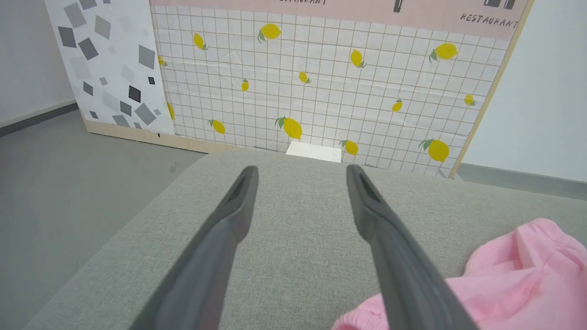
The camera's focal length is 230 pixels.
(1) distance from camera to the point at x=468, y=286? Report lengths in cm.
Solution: Approx. 21.6 cm
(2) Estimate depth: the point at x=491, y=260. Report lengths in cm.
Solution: Approx. 24.9 cm
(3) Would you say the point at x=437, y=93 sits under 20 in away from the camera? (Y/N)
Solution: N
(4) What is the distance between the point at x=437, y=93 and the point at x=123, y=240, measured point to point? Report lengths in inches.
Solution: Approx. 34.2 in
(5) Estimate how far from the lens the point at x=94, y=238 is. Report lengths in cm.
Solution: Approx. 64.1 cm
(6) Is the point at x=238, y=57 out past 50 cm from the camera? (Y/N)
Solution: Y
